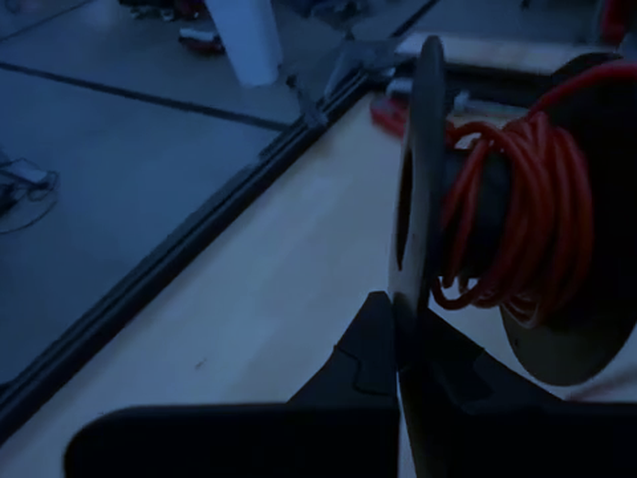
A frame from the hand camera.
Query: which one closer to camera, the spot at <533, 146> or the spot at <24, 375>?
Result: The spot at <533, 146>
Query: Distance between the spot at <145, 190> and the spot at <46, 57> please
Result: 2.37 meters
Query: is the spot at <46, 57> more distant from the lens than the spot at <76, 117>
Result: Yes
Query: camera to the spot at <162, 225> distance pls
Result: 1.79 meters
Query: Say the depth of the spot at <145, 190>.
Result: 1.99 meters
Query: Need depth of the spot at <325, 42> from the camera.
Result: 2.62 meters
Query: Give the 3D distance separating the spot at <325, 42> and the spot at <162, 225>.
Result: 1.56 meters
